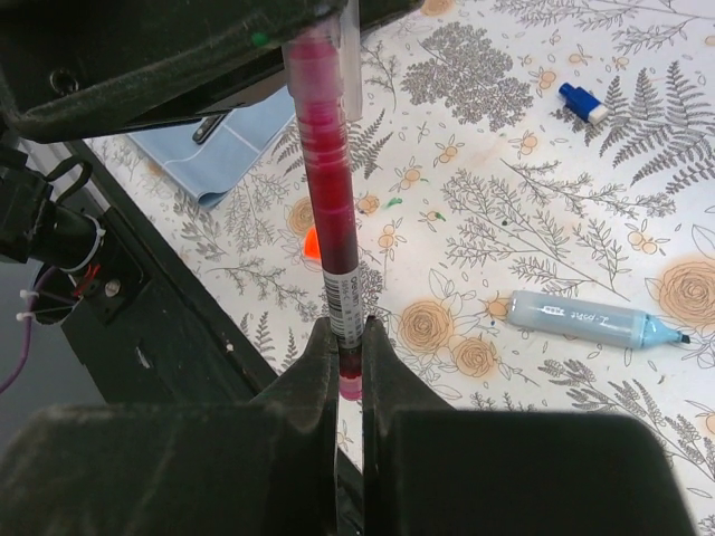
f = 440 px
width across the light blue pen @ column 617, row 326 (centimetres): 2.4
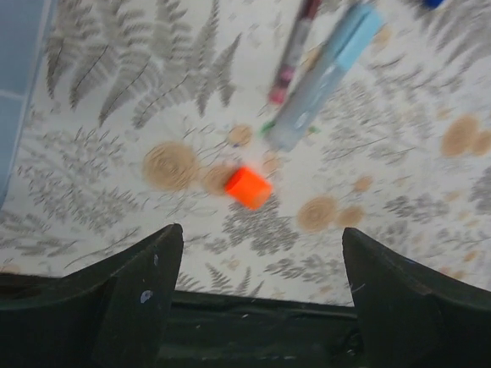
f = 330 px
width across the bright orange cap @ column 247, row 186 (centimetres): 3.4
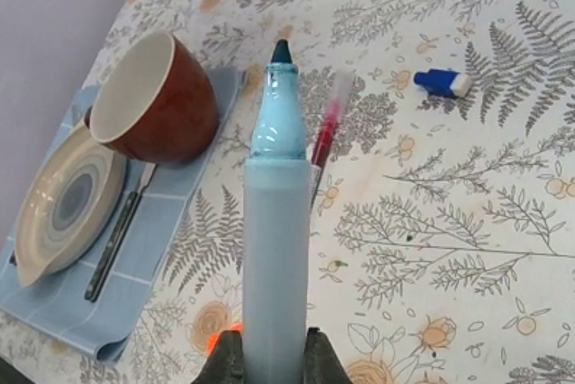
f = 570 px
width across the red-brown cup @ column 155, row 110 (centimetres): 11.4
